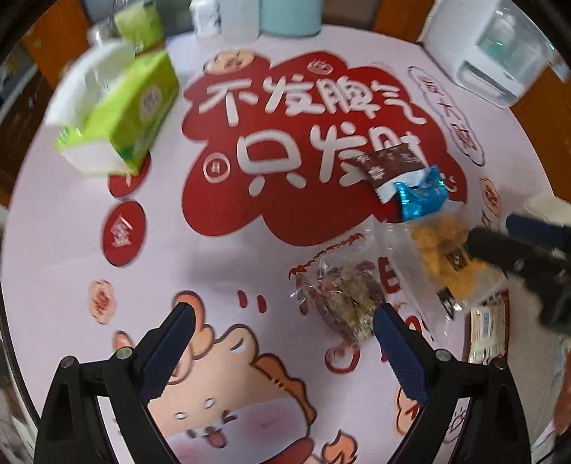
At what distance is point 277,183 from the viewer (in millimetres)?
198

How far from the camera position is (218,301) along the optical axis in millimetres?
165

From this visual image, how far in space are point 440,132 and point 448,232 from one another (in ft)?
0.618

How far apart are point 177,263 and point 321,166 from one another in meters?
0.152

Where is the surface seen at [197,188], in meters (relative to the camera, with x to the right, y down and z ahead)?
(-0.077, -0.039, 0.192)

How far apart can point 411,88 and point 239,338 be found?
1.311 feet

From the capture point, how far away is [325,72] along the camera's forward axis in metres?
0.258

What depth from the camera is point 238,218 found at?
186 millimetres

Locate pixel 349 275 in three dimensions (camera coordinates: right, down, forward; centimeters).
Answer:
(4.4, 3.0, 15.4)

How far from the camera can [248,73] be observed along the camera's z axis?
0.247 m

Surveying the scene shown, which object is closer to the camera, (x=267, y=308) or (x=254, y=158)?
(x=267, y=308)

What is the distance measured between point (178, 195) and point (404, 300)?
21.8 centimetres

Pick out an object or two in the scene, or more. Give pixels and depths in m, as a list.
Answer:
- green tissue pack (121, 111): 0.142 m
- yellow bag (445, 251): 0.142 m

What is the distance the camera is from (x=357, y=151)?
0.711ft

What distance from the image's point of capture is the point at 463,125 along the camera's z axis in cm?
26.1

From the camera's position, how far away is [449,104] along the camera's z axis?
0.901ft

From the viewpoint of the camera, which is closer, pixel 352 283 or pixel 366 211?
pixel 352 283

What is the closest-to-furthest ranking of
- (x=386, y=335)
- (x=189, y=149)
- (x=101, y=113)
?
(x=386, y=335)
(x=101, y=113)
(x=189, y=149)
